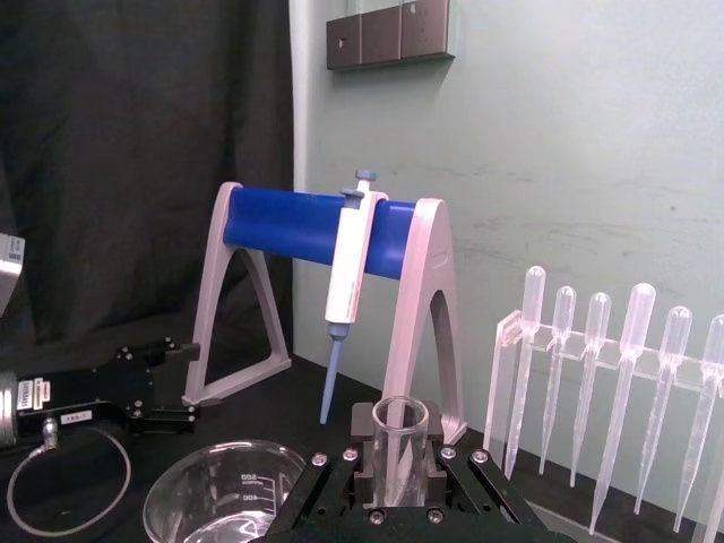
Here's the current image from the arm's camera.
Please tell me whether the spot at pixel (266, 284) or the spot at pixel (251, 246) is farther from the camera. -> The spot at pixel (266, 284).
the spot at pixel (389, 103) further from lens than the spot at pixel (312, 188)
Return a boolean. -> False
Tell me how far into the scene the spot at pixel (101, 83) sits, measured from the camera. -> 0.692 meters.
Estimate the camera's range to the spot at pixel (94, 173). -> 0.723 meters.
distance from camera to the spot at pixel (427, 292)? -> 0.385 meters.
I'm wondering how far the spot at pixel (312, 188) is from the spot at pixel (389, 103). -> 0.278 meters.
